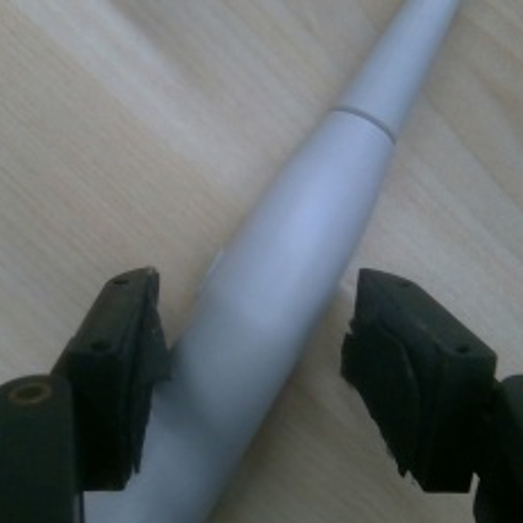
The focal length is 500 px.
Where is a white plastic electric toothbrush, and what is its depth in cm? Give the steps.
Pixel: (280, 267)
Endpoints: (229, 247), (328, 301)
Size in pixels = √((328 - 229)² + (301 - 247)²) = 113 px
Actual size ≈ 2.6 cm
Distance from the camera = focal length · actual size / size in pixels = 500 · 2.6 / 113 = 11.5 cm
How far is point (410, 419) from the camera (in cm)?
7.6
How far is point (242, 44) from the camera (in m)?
0.123
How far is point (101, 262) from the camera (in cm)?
12.3
